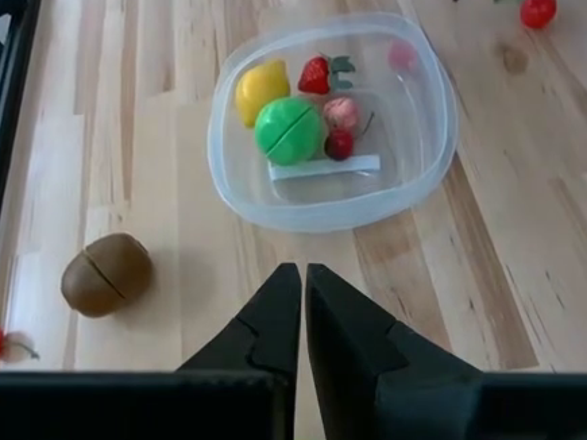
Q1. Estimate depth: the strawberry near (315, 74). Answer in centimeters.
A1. 34.1 cm

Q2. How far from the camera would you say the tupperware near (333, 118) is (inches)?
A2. 12.6 in

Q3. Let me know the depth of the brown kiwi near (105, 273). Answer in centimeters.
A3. 29.9 cm

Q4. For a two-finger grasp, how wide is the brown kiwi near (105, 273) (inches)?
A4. 2.5 in

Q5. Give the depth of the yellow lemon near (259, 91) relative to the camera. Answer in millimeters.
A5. 343 mm

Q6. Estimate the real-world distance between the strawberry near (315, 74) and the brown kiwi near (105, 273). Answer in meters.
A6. 0.214 m

